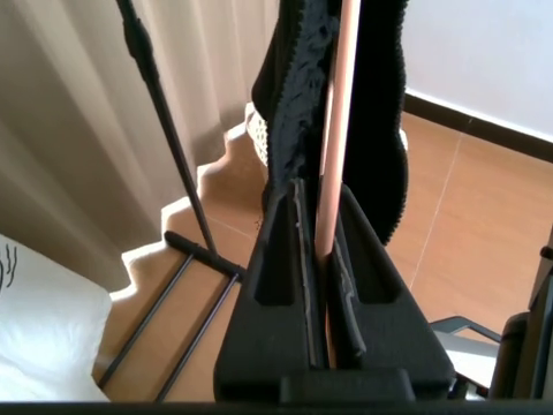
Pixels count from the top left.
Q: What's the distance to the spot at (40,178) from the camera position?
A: 75.9 cm
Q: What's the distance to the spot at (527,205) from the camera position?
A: 133.6 cm
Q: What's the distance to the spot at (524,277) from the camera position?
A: 121.5 cm
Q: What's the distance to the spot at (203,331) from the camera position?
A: 109.8 cm
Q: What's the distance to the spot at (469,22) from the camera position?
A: 116.6 cm
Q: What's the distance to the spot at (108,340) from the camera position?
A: 109.5 cm
